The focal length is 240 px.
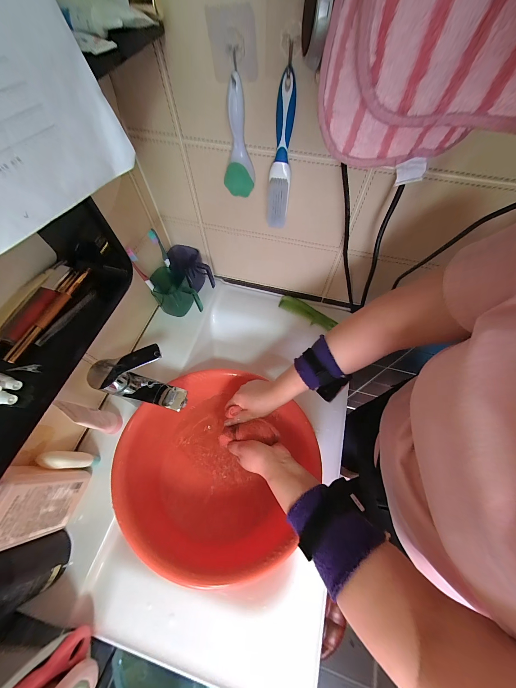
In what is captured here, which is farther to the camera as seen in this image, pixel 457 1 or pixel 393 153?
pixel 393 153

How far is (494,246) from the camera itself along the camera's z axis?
0.233 m

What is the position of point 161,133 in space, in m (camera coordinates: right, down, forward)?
(-0.156, -0.342, 0.384)

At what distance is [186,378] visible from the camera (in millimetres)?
517

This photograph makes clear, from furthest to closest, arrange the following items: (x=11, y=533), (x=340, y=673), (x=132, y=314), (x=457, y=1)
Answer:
1. (x=340, y=673)
2. (x=132, y=314)
3. (x=11, y=533)
4. (x=457, y=1)

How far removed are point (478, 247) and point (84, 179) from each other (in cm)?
36.0

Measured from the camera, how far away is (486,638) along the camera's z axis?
0.189 metres

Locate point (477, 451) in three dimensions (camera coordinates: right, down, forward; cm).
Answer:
(17.7, 8.7, 19.1)

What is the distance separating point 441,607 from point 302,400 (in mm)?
335

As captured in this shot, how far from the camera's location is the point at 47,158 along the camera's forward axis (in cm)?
14.3

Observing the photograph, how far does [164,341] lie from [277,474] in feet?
1.289

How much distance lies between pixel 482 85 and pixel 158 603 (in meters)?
0.696

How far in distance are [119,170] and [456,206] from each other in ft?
1.472

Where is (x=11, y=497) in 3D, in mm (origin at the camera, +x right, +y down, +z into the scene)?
(-308, 192, 296)

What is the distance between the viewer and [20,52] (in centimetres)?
12.1

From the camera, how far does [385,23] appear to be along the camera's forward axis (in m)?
0.132

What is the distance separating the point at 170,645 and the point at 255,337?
565 millimetres

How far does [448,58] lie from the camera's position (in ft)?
0.449

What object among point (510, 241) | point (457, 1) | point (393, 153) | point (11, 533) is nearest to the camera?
point (457, 1)

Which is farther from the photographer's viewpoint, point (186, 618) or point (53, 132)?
point (186, 618)

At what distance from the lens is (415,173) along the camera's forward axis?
21.3 centimetres

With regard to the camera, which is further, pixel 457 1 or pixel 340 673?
pixel 340 673

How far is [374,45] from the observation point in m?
0.139
